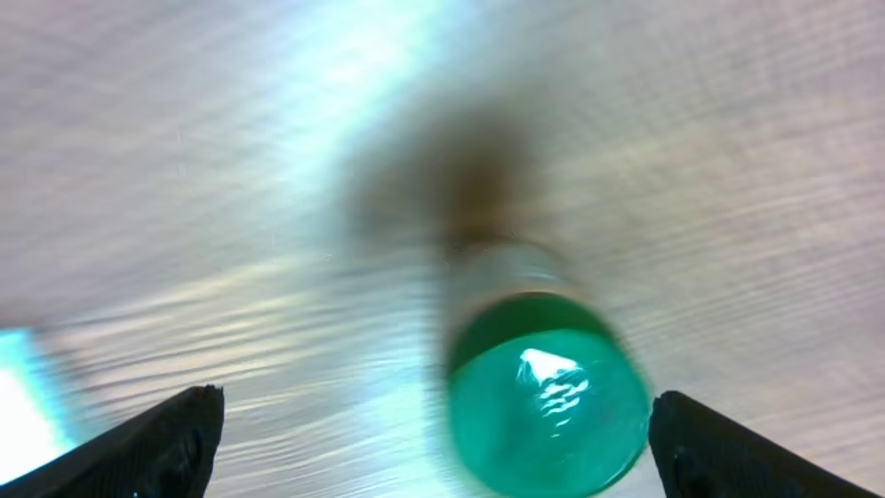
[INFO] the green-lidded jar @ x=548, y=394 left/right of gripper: right
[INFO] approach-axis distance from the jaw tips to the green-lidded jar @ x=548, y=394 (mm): 27
